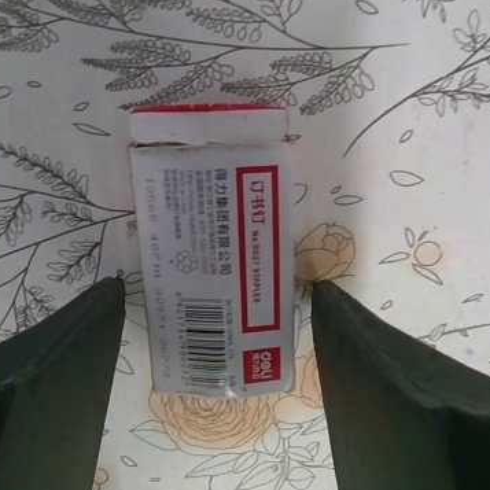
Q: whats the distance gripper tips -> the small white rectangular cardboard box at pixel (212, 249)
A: 2.1 cm.
